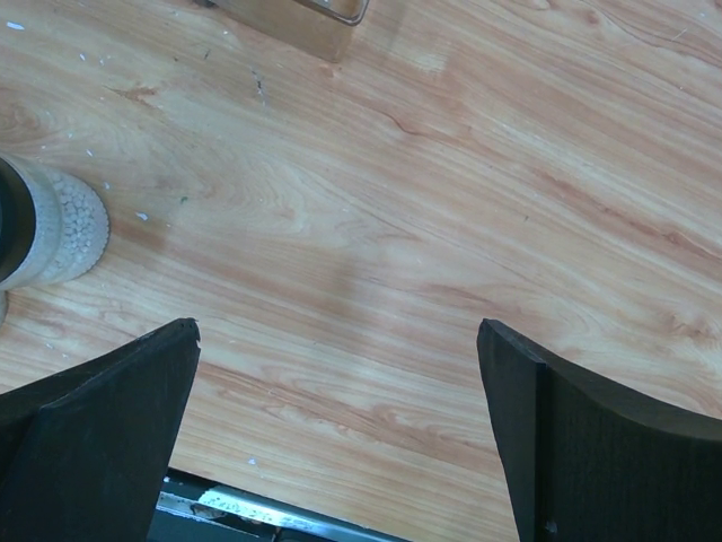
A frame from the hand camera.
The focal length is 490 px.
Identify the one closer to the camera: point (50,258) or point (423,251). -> point (50,258)
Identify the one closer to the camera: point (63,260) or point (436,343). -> point (63,260)
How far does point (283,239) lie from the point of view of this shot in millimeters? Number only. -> 297
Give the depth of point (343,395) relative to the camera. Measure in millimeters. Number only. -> 309
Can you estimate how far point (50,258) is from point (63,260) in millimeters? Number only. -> 17
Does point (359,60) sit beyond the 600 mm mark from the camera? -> nope
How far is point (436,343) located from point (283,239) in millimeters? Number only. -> 118
